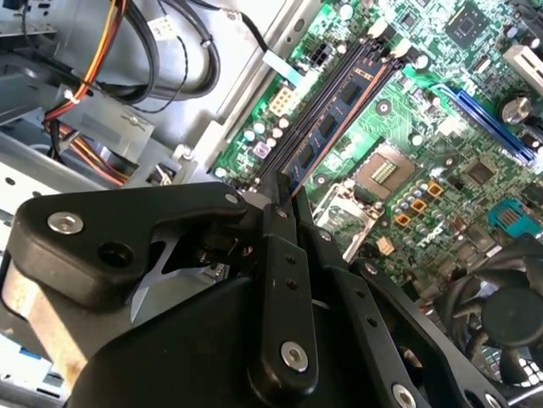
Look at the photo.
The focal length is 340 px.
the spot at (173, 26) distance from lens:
22.7 centimetres
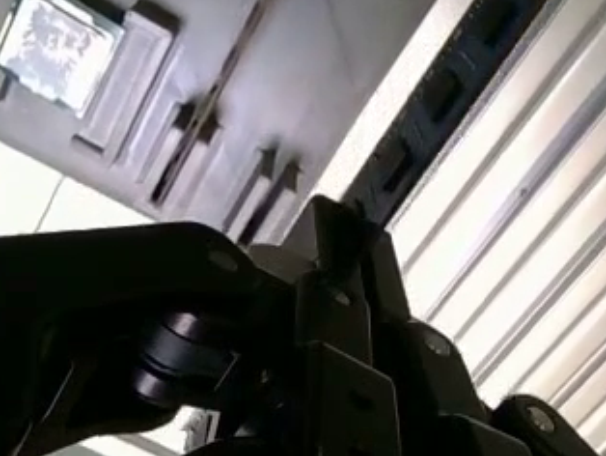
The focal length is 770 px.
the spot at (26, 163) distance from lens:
30.7 centimetres
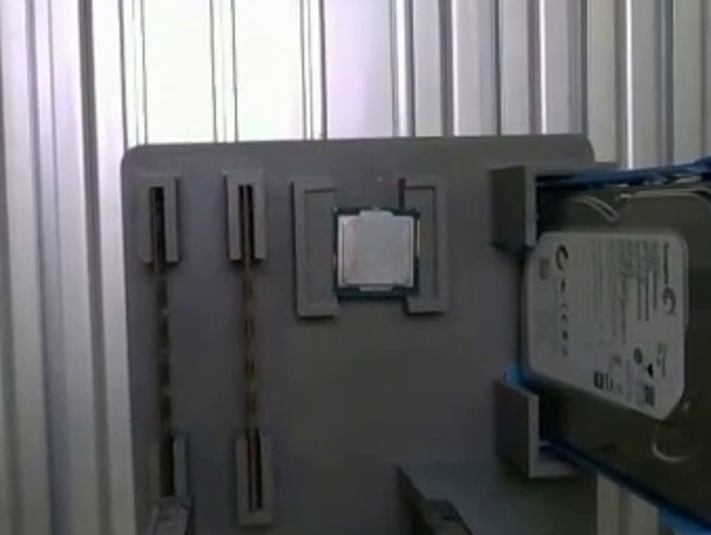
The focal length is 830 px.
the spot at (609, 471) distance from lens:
30.6 centimetres
